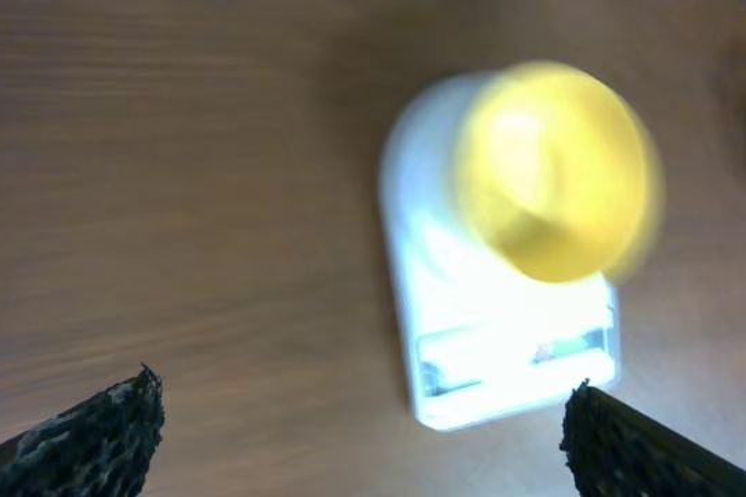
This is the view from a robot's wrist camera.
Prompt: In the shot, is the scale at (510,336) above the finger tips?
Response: Yes

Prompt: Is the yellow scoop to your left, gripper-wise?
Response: No

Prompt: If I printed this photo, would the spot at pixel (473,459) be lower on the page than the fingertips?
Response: Yes

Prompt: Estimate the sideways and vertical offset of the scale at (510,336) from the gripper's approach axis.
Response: Right 93 mm and down 112 mm

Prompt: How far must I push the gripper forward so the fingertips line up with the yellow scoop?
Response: 202 mm

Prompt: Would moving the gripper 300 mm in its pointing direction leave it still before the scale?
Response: No

